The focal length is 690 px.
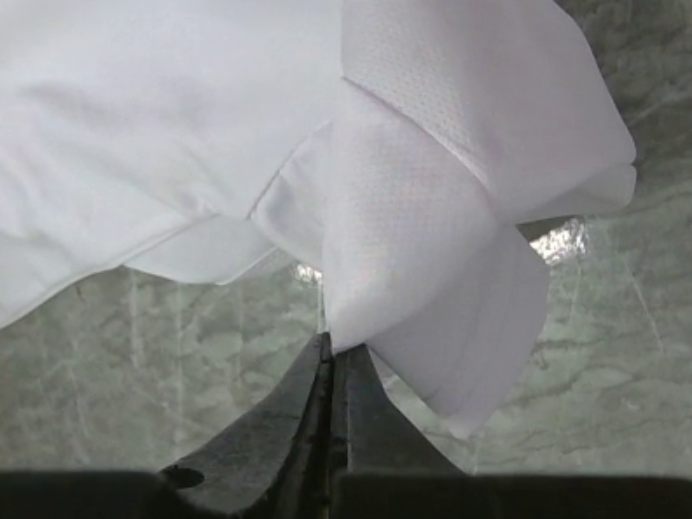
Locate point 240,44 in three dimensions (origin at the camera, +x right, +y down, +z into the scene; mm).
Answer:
(-39, -79, 255)

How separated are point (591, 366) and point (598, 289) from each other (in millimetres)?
29

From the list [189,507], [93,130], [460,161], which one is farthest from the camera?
[93,130]

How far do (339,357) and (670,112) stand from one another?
13.3cm

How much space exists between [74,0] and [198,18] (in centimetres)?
6.0

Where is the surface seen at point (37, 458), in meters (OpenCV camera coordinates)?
(-0.196, 0.127, 0.438)

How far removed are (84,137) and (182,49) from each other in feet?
0.216

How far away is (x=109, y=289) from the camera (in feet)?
1.131

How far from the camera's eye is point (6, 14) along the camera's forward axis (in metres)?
0.296

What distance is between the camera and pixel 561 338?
239 mm

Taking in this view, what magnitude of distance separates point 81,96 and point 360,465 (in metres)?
0.261

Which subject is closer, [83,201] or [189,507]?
[189,507]

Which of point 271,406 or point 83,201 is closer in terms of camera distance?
point 271,406

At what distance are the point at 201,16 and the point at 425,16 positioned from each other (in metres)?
0.147

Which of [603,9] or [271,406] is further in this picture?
[603,9]

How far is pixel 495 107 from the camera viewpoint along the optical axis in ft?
0.450

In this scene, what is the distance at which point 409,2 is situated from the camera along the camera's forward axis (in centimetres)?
13.5

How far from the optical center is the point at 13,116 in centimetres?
31.4

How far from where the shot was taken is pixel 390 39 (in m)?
0.134

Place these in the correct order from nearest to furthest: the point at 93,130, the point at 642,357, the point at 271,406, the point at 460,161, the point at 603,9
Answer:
the point at 271,406
the point at 460,161
the point at 603,9
the point at 642,357
the point at 93,130

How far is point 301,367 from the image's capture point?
0.121m

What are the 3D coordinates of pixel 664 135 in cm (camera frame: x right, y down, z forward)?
(9.4, -3.7, 20.1)

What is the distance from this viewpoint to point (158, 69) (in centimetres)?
27.4
